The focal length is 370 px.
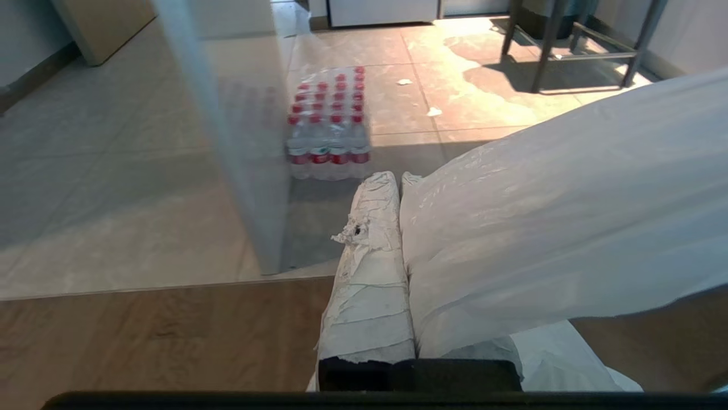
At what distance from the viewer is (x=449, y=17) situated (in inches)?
90.56

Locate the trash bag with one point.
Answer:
(557, 227)

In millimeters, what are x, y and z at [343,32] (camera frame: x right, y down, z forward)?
(-130, -1046, 2185)

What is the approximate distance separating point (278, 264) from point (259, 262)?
0.051 meters

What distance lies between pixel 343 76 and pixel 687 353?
1.170 meters

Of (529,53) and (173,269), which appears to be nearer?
(173,269)

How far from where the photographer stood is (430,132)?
1.369 metres

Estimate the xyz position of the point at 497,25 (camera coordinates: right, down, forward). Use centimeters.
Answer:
(79.1, -108.7, 218.4)

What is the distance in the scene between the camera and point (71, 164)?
4.304 feet

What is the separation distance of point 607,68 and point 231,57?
69.84 inches

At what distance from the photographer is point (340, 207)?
1.099m

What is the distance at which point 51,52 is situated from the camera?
1.912 meters

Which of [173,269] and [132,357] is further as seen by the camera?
[173,269]

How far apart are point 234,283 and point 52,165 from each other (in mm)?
953

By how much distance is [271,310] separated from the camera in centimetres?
85.8

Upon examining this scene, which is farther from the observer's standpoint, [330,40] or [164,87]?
[330,40]

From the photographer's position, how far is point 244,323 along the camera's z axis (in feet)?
2.743

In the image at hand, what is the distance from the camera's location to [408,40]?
205.3 centimetres
